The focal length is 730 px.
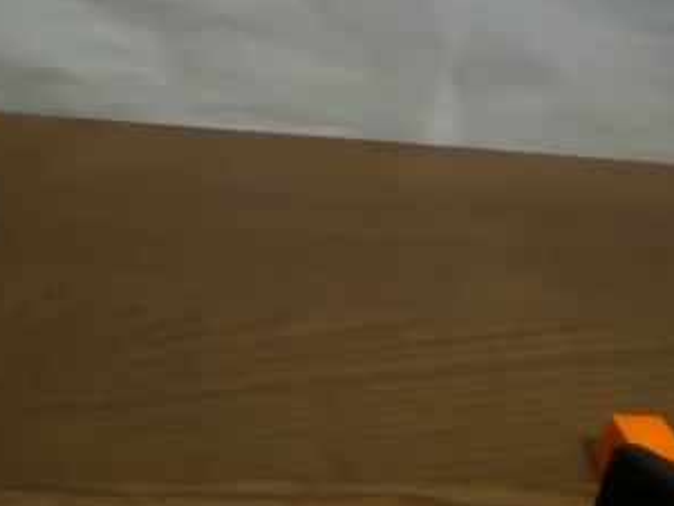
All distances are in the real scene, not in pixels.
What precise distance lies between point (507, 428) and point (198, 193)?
0.273 m

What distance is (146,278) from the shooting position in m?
0.430

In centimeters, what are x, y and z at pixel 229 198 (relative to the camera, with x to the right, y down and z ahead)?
(-8.1, -4.1, 53.2)

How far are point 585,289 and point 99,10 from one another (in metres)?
0.420

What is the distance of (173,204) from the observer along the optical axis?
511 millimetres

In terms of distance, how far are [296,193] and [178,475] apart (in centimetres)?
28.6

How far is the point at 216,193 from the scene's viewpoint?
53.5 centimetres

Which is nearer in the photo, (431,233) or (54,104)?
(431,233)

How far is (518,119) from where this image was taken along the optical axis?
0.695 metres

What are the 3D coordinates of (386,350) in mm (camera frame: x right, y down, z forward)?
(26, 54, 416)

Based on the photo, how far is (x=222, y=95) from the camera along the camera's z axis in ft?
2.041

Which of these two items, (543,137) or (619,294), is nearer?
(619,294)

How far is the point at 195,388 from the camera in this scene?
1.183 feet

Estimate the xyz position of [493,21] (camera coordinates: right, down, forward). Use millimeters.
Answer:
(131, -198, 633)

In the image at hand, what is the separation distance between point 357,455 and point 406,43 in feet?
1.301

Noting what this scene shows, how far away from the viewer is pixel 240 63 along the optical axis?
609 mm

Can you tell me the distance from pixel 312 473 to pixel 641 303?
0.286 m

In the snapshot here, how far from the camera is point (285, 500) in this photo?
315 millimetres

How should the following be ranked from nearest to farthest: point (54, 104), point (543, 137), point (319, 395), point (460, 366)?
point (319, 395)
point (460, 366)
point (54, 104)
point (543, 137)

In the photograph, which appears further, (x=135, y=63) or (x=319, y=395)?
(x=135, y=63)

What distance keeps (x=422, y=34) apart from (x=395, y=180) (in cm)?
13.0

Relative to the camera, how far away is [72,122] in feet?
1.956

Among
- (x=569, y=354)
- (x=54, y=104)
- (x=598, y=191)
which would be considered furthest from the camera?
(x=598, y=191)
